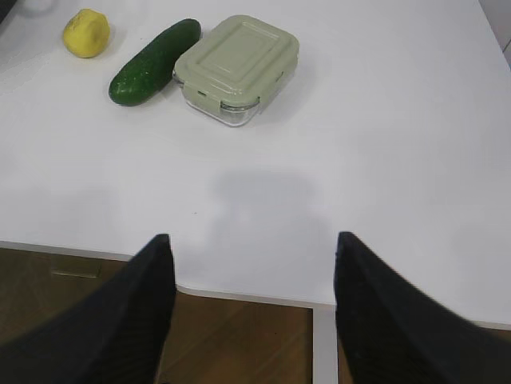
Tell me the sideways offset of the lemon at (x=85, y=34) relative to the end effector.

190 millimetres to the left

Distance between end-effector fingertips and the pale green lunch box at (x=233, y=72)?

325 millimetres

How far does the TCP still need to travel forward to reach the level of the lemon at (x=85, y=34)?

400 millimetres

